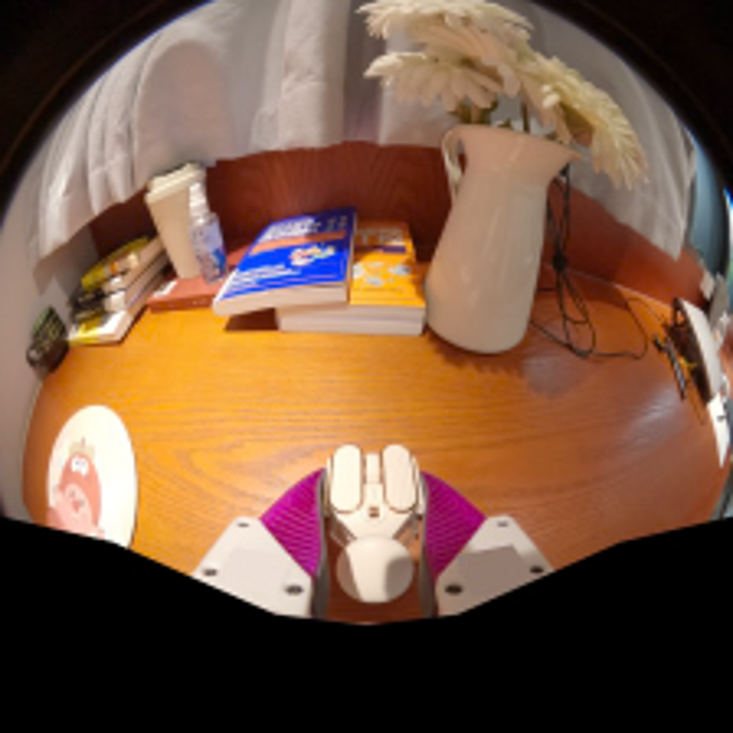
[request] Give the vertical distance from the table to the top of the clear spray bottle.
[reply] Approx. 14.6 centimeters
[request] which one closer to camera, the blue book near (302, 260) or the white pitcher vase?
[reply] The white pitcher vase
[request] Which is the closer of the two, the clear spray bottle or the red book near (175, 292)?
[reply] The clear spray bottle
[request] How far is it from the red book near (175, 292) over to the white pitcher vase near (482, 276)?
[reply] Approx. 37.8 centimeters
